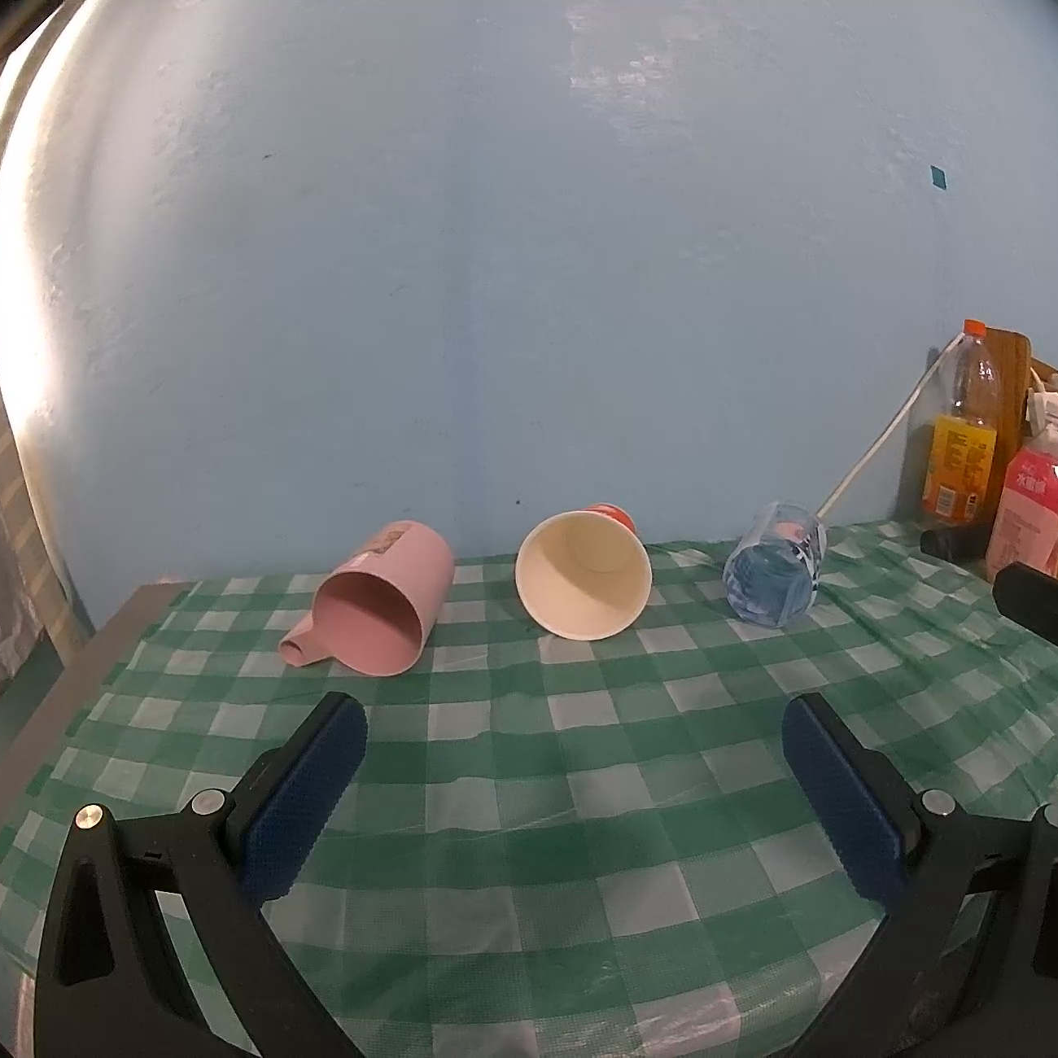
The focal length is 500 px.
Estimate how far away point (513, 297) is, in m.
0.377
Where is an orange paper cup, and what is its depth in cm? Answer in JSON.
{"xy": [585, 574], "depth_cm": 37.9}
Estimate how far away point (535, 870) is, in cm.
17.5
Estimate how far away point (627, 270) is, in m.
0.384
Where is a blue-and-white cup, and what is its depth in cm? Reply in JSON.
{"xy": [776, 574], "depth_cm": 32.9}
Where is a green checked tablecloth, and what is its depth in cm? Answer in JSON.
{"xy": [559, 782], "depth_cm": 22.2}
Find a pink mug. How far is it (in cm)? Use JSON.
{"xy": [380, 603], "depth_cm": 32.4}
